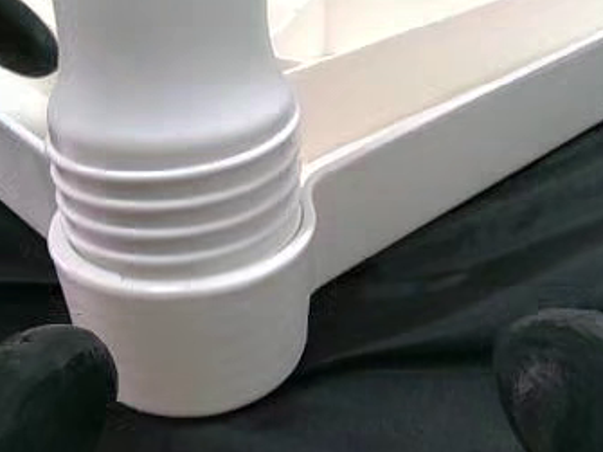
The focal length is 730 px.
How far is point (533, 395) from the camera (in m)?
0.09
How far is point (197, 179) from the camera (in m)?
0.13
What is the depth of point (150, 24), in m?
0.12
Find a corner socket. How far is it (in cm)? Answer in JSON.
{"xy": [177, 307], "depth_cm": 14.0}
